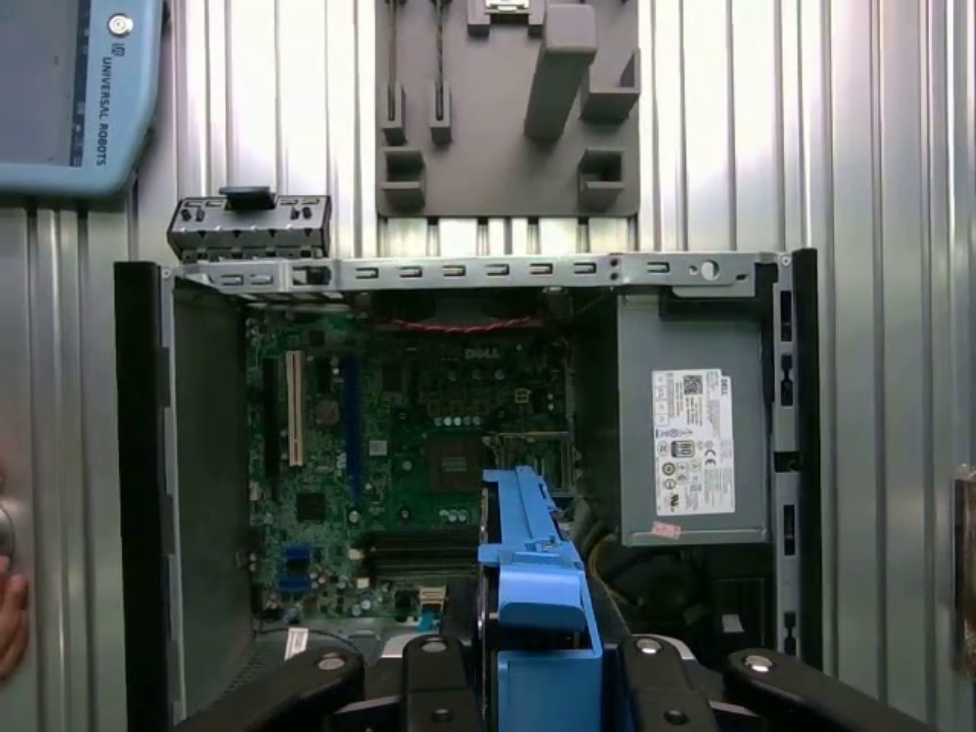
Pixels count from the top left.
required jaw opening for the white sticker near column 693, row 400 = 4.2 cm
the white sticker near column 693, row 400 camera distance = 32.3 cm
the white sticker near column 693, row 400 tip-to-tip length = 7.7 cm
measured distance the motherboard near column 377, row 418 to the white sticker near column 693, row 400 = 24.0 cm
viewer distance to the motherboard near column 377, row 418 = 46.1 cm
